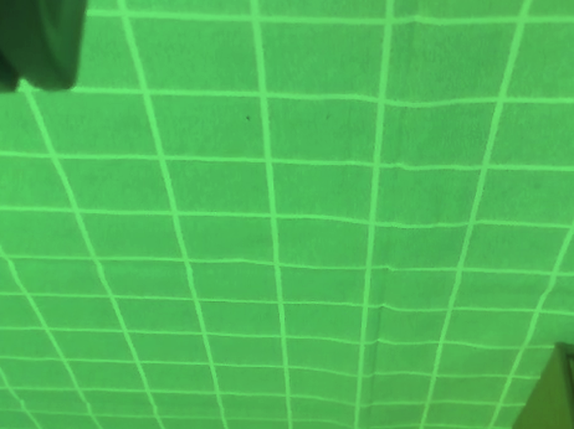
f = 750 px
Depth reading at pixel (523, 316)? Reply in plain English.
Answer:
About 0.415m.
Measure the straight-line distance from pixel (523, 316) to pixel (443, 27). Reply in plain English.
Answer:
Straight line: 0.209m.
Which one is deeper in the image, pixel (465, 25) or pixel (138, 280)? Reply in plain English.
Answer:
Pixel (138, 280) is further away.
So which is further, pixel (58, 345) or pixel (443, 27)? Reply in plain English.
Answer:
Farther: pixel (58, 345)
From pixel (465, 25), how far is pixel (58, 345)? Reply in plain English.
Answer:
Straight line: 0.326m.
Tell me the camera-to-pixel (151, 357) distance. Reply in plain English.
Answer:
Roughly 0.478m.
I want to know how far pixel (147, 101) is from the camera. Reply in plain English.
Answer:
0.302m, roughly.
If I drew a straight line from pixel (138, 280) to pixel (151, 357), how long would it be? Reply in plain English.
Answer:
Roughly 0.089m.
